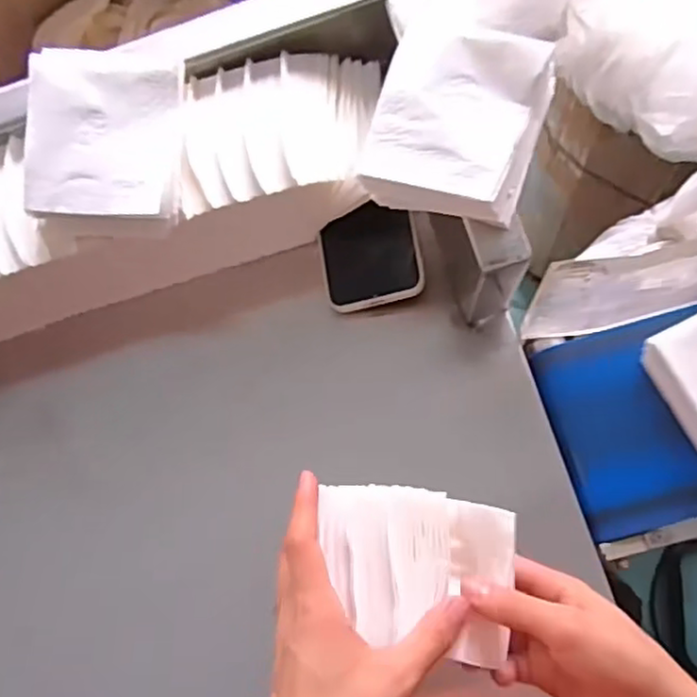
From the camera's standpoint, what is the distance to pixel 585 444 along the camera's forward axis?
0.479 metres

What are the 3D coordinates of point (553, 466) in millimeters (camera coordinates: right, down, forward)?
(148, 90, 471)

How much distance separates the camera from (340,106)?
0.474 meters

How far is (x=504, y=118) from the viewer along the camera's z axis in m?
0.400

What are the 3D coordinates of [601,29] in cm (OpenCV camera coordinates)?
(25.3, -31.0, 71.9)

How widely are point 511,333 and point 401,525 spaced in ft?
0.620

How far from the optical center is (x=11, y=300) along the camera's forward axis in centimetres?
53.7

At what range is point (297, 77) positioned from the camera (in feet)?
1.545

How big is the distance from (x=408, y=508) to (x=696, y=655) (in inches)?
44.69

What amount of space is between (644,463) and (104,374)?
1.369 feet

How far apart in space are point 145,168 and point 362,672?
1.068 feet

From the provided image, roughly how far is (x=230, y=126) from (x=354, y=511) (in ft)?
0.871

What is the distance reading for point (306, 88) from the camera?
0.471 m

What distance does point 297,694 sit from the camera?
1.050 ft

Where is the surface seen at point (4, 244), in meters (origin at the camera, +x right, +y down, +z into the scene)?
(-0.231, -0.064, 0.451)

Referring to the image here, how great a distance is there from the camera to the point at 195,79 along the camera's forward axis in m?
0.475

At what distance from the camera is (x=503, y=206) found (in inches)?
15.92
